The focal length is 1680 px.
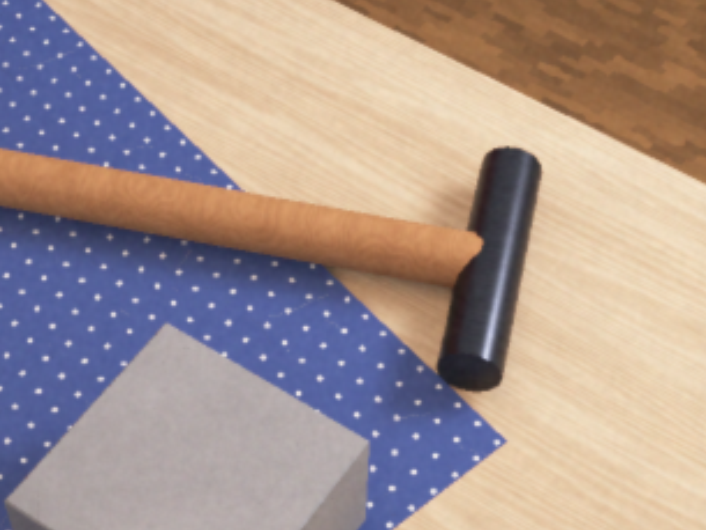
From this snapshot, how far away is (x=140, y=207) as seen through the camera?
0.71m

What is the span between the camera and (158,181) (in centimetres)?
71.0

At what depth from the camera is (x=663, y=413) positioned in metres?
0.68

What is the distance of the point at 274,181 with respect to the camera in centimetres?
74.5

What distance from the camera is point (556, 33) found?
1.71m

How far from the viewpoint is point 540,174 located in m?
0.73

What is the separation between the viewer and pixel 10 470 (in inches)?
25.73

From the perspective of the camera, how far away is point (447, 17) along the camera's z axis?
5.656 ft

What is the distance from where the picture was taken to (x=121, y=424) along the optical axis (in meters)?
0.60
